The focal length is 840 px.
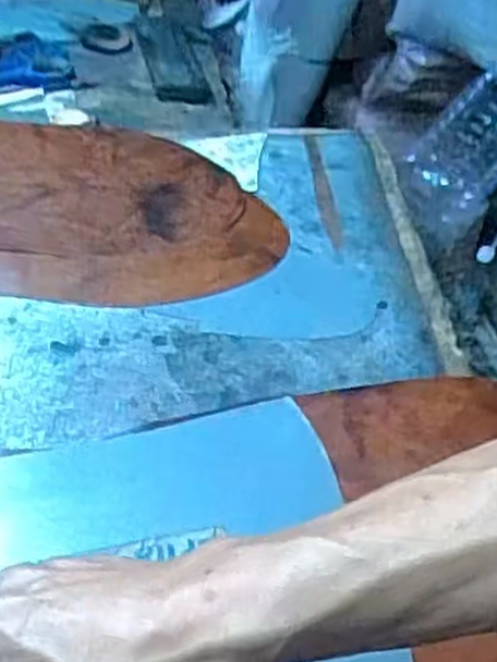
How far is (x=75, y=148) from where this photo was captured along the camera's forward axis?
2.242 feet

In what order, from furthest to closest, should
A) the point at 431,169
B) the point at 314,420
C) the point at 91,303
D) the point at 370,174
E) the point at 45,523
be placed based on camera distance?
the point at 431,169 → the point at 370,174 → the point at 91,303 → the point at 314,420 → the point at 45,523

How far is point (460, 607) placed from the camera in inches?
10.82

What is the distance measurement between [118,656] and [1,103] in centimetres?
61.4

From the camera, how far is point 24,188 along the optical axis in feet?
2.126

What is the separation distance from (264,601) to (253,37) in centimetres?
113.3

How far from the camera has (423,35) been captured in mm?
2063

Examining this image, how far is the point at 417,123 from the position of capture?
88.20 inches

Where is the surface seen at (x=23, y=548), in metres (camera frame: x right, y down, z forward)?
(-0.119, 0.115, 0.431)

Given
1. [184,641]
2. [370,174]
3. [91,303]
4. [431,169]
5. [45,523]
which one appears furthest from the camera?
[431,169]

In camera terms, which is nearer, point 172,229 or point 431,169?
point 172,229

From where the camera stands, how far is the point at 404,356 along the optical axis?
57.2 centimetres

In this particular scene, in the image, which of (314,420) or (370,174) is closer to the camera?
(314,420)

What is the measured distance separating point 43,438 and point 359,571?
0.268 m

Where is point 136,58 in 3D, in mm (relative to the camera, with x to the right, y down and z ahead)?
(-113, -271, 870)

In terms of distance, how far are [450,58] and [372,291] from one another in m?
1.633

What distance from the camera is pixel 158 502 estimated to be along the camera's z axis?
459 millimetres

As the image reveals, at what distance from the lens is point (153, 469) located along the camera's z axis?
1.563ft

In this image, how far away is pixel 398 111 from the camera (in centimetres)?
221.2

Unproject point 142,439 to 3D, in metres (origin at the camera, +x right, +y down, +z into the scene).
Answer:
(-0.063, 0.064, 0.494)

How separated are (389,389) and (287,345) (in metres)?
0.073
